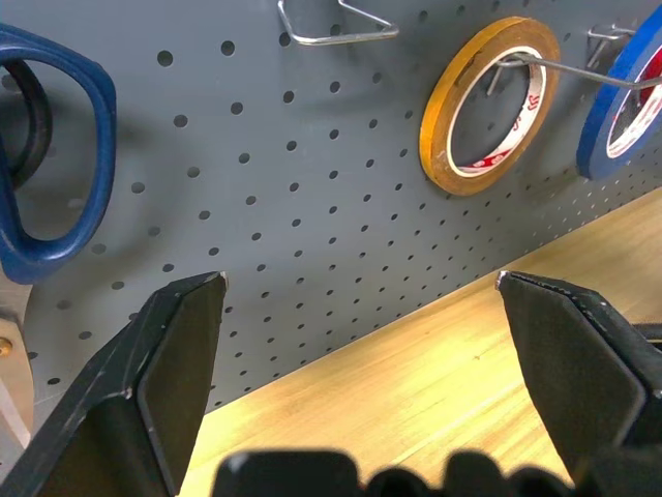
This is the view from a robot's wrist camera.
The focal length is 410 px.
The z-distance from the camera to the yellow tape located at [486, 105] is 24 cm.
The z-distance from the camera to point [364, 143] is 22 cm.
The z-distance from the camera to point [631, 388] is 6 cm.
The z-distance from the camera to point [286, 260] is 25 cm.
